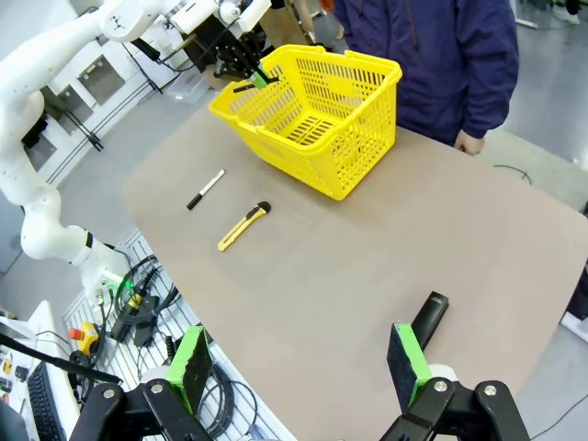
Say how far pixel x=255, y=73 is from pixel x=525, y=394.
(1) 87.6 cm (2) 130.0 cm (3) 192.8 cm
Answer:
(2) 130.0 cm
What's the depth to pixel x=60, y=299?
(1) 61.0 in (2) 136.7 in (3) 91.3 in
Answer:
(3) 91.3 in
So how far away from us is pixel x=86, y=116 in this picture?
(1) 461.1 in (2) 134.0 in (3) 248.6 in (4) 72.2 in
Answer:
(2) 134.0 in
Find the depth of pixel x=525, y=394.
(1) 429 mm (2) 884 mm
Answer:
(2) 884 mm
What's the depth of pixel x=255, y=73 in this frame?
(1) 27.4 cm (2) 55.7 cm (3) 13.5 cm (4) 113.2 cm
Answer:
(2) 55.7 cm
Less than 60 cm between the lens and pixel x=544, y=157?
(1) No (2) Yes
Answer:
(1) No
